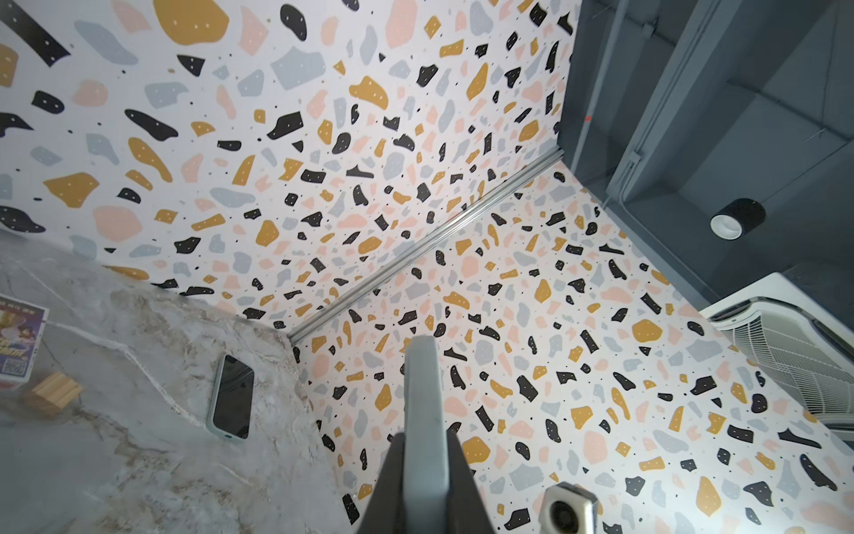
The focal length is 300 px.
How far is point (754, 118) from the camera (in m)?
2.037
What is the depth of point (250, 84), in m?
0.404
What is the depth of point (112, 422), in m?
0.350
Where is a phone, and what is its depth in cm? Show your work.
Pixel: (229, 410)
Edge pixels: (226, 438), (237, 360)
Apparent size = √((237 - 226)² + (438 - 360)²) = 79 px
Real size ≈ 14.0 cm
Distance from the camera = focal length · real size / apparent size = 300 · 14.0 / 79 = 53.2 cm
